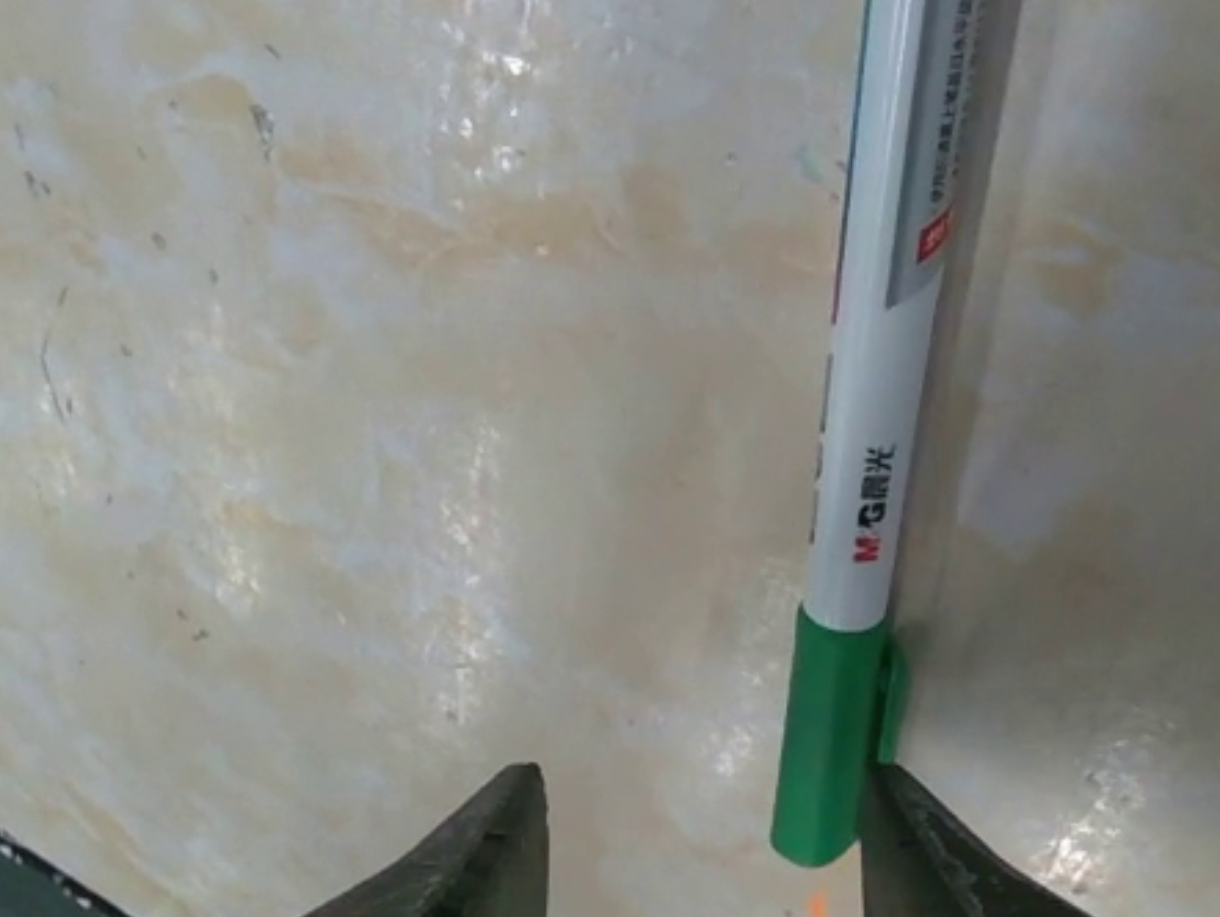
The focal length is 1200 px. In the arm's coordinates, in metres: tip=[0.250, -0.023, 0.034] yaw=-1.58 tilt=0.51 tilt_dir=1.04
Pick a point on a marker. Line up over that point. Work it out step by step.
Marker: pixel (837, 747)
Spot straight below the gripper: (781, 685)
Offset right in the image ~ 0.013 m
Offset up in the image ~ 0.002 m
Image right, in the arm's axes = (cos(yaw), sin(yaw)) = (cos(-1.58), sin(-1.58)) = (-0.009, -1.000)
Image up, in the arm's axes = (-sin(yaw), cos(yaw)) = (1.000, -0.009)
Move = offset right * image right + offset up * image up = 0.013 * (-0.009, -1.000) + 0.002 * (1.000, -0.009) = (0.002, -0.013) m
New position = tip + move = (0.250, -0.023) + (0.002, -0.013) = (0.252, -0.036) m
Distance to move = sqrt(0.002**2 + (-0.013)**2) = 0.013 m
Already lined up (within 0.02 m)? 0.013 < 0.02, so yes
